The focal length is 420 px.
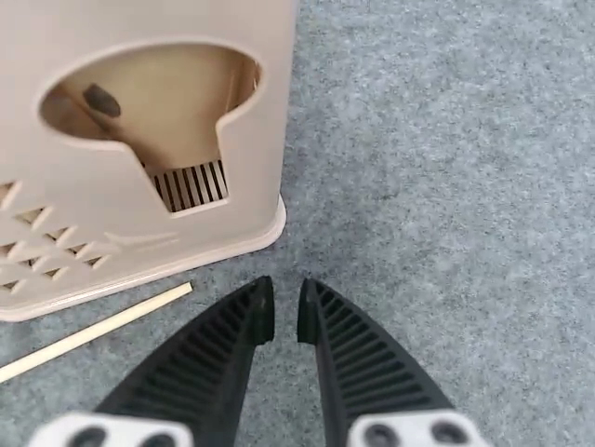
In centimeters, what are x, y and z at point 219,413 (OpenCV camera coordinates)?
(-1.6, 3.6, 8.0)

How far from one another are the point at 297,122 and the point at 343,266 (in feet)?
0.293

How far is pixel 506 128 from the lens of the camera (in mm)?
248

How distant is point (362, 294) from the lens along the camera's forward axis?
0.204 meters

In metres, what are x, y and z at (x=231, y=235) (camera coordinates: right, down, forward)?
(-0.033, 0.005, 0.191)

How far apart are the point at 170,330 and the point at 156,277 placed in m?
0.025

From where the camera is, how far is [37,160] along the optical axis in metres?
0.102

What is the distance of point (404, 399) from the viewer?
89 millimetres

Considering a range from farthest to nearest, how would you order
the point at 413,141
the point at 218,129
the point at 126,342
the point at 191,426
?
the point at 413,141
the point at 126,342
the point at 218,129
the point at 191,426

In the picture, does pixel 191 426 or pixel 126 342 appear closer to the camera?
pixel 191 426

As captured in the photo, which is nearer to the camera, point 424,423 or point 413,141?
point 424,423

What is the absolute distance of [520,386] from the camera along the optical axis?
19.2 cm

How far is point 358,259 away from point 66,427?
0.156 meters

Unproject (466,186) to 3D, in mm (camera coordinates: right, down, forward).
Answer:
(89, -21, 231)

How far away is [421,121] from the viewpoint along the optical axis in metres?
0.247

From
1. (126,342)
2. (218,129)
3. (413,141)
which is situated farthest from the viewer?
(413,141)

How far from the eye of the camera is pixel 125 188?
127 millimetres

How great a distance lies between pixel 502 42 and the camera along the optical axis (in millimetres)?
275

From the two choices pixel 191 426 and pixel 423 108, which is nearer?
pixel 191 426

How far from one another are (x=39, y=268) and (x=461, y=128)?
22.2 cm

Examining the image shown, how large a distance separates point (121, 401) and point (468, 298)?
17.1 centimetres

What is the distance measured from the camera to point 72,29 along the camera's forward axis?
74 millimetres

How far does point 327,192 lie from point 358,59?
9.6 centimetres
